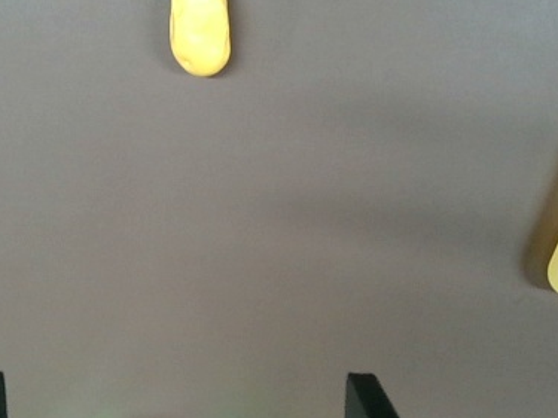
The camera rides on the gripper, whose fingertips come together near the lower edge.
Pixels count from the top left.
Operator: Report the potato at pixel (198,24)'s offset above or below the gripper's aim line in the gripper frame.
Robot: Up: 7.1 inches
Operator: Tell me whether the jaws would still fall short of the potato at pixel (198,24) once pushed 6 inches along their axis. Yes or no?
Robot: Yes
